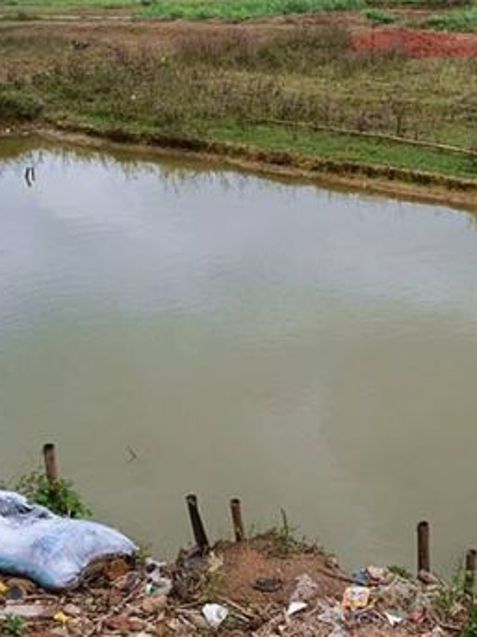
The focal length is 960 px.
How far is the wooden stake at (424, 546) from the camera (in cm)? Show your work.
Endpoints: (422, 520), (423, 573)
Actual span ≈ 26.3 cm
Apparent span = sqrt((423 - 422)^2 + (573 - 520)^2) = 53 px
Depth = focal length * actual span / apparent span = 960 * 26.3 / 53 = 476.4 cm
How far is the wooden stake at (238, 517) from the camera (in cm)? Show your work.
Endpoints: (234, 497), (240, 542)
Actual span ≈ 23.8 cm
Apparent span = sqrt((240 - 234)^2 + (542 - 497)^2) = 45 px
Depth = focal length * actual span / apparent span = 960 * 23.8 / 45 = 507.7 cm
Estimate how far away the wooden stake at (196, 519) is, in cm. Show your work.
Endpoints: (189, 493), (204, 552)
Actual span ≈ 31.6 cm
Apparent span = sqrt((204 - 189)^2 + (552 - 493)^2) = 61 px
Depth = focal length * actual span / apparent span = 960 * 31.6 / 61 = 497.3 cm
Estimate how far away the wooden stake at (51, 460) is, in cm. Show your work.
Endpoints: (47, 442), (53, 483)
Actual span ≈ 23.5 cm
Apparent span = sqrt((53 - 47)^2 + (483 - 442)^2) = 41 px
Depth = focal length * actual span / apparent span = 960 * 23.5 / 41 = 550.2 cm
